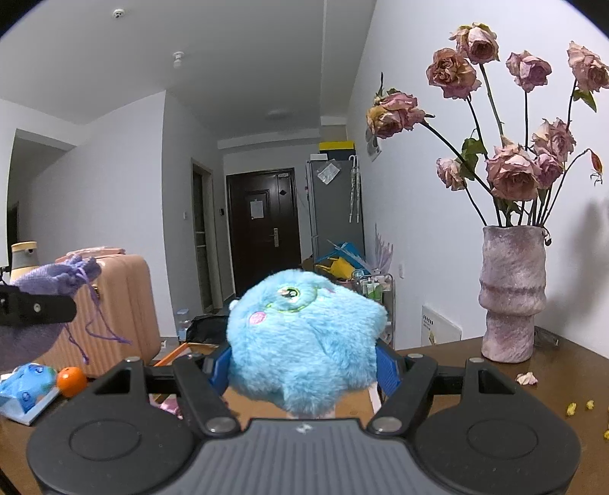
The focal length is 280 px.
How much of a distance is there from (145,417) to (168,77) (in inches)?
123.22

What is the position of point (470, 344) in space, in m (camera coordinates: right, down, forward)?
(0.343, 0.145, 0.507)

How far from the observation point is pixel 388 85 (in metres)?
1.461

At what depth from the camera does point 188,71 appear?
6.761 feet

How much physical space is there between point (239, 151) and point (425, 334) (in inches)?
170.53

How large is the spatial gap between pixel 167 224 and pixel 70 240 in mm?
1392

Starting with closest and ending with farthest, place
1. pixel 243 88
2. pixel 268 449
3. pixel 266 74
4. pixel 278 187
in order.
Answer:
pixel 268 449, pixel 266 74, pixel 243 88, pixel 278 187

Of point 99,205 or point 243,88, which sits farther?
point 243,88

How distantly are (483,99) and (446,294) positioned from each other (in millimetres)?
811

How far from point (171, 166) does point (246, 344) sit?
3139 millimetres

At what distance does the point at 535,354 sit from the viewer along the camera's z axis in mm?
392

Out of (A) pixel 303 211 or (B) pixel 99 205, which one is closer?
(B) pixel 99 205

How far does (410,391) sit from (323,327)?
6.1 cm

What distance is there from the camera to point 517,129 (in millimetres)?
516

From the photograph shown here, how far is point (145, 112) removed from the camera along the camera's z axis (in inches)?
91.41

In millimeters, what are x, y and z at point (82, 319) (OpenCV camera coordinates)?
(-409, 82, 396)

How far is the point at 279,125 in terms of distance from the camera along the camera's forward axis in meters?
3.925

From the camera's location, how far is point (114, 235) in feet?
8.164

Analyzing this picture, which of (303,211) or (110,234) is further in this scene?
(303,211)

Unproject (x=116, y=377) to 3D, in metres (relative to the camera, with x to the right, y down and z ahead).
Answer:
(-0.059, 0.032, 0.070)

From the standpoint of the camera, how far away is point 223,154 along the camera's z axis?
447.9 cm

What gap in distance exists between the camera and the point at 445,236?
1.109 m

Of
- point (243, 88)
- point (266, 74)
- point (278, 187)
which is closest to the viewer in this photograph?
point (266, 74)
